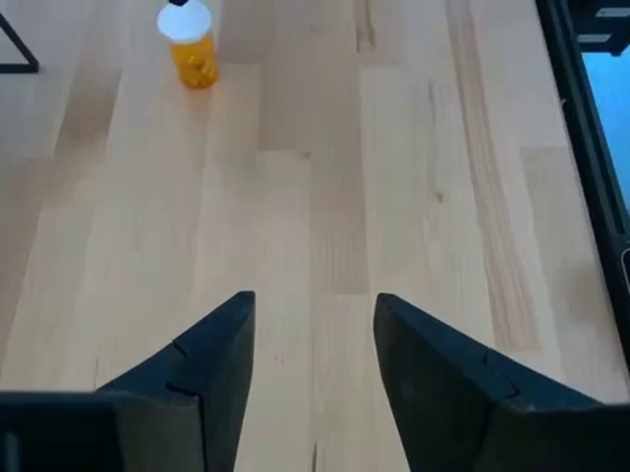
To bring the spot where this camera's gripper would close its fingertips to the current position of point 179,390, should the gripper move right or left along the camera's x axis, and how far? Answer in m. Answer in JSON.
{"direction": "left", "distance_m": 0.020}

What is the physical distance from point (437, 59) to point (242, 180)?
0.764ft

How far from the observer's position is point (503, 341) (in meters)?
0.34

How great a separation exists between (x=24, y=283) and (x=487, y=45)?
1.601 ft

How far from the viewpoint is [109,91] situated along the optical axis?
39.9cm

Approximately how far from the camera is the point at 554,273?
14.12 inches

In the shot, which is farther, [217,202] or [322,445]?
[217,202]

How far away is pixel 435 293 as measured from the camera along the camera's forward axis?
0.34m

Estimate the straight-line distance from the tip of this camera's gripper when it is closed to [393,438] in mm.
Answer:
237

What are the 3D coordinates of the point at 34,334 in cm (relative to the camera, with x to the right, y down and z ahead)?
(-22.1, 7.8, 31.3)

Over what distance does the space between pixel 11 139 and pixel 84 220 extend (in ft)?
0.39

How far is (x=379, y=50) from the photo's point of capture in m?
0.43

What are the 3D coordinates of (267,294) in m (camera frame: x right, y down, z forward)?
(-0.039, 0.047, 0.337)

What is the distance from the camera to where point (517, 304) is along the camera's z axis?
346 millimetres

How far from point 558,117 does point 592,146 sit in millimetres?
40

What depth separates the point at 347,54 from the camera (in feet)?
1.41

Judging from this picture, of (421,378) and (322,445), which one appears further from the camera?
(322,445)

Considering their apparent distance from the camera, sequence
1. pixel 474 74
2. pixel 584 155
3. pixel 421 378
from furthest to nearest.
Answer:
pixel 474 74
pixel 584 155
pixel 421 378

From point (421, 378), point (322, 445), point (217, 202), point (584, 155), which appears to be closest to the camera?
point (421, 378)

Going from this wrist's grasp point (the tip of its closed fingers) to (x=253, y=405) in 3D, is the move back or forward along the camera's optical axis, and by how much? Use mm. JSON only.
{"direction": "forward", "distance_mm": 196}

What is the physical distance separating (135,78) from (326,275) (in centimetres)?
27.2

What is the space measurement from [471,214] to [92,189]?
1.086ft

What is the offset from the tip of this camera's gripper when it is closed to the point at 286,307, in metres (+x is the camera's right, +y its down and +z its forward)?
(-0.023, 0.036, 0.224)

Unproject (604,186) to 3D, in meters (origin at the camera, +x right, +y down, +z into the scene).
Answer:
(0.249, -0.043, 0.388)

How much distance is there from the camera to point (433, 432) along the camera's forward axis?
0.08 metres

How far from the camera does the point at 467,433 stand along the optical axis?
2.55 inches
